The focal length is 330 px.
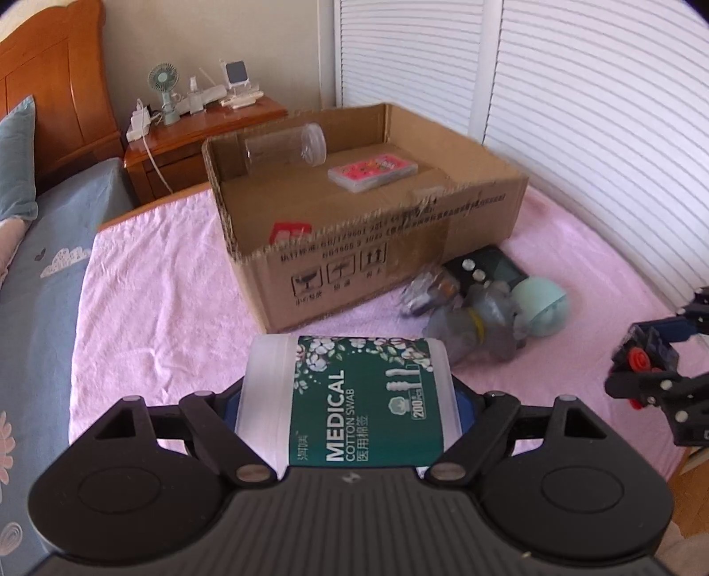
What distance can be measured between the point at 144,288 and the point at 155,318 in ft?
0.152

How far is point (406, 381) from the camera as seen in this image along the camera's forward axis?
12.1cm

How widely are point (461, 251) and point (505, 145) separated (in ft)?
1.569

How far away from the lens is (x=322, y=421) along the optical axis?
0.108m

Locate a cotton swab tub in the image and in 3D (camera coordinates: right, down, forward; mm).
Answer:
[355,399], at (1, 37, 114)

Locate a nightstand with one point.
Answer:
[200, 138]

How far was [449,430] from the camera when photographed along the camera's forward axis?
0.106 m

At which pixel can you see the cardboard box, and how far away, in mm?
(355, 266), 220 mm

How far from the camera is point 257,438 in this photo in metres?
0.101

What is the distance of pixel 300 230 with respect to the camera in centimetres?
24.3

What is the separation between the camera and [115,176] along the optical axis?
65.5 centimetres

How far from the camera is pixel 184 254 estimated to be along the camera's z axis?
29.8 centimetres

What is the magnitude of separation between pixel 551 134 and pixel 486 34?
0.251 m

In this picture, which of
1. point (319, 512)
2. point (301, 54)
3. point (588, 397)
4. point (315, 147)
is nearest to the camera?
point (319, 512)

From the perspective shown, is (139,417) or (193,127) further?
(193,127)

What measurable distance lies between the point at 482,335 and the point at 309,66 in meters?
1.307

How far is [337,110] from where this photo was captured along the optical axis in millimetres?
373

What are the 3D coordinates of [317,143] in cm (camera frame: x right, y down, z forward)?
(-3.9, -17.7, 35.1)

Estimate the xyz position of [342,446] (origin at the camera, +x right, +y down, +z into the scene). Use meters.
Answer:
(-0.003, 0.049, 0.102)

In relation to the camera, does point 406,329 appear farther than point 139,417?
Yes
